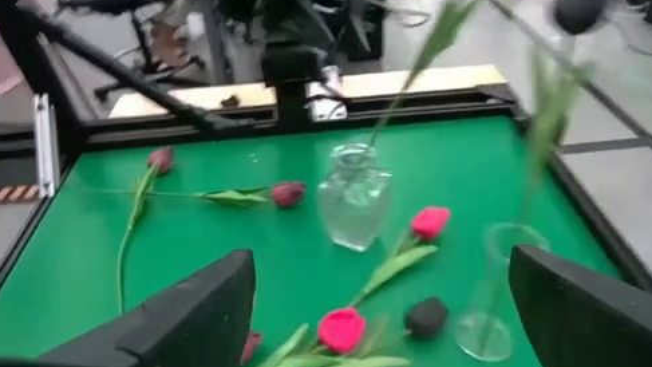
How far is the surface at (173,52) from where the picture was taken? Tell me briefly.
About 250.4 cm from the camera.
Please estimate how far the surface at (237,288) lies from the surface at (506,164). Tell me briefly.
Roughly 60.8 cm in a straight line.
What is the depth value of the surface at (162,101)? Tell me briefly.
Depth: 68.1 cm.
Pick the farther one: the surface at (409,32) or the surface at (237,288). Answer in a sentence.
That would be the surface at (409,32).
I'd like the distance from the camera to the surface at (609,75). Tell me briefly.
241.6 cm.
Depth estimate for the surface at (506,164), please. Answer in a sentence.
The surface at (506,164) sits about 62.7 cm away.
